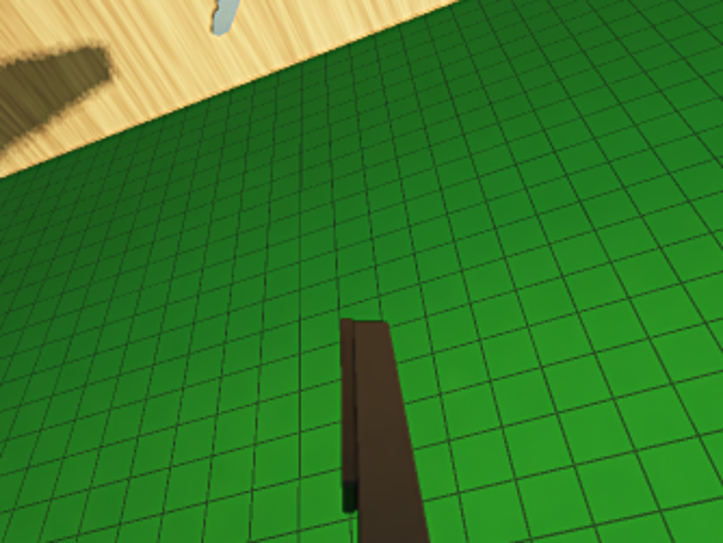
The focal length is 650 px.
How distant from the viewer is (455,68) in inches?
14.73

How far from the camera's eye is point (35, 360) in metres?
0.333

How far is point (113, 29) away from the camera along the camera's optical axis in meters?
0.202

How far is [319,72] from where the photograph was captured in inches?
17.02

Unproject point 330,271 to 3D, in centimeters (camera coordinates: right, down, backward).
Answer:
(-1.4, -0.1, -29.7)

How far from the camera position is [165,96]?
219mm

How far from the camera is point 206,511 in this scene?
237 millimetres

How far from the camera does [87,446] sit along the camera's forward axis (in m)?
0.280

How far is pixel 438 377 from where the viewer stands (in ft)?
0.784

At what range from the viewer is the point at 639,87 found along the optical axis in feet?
0.997
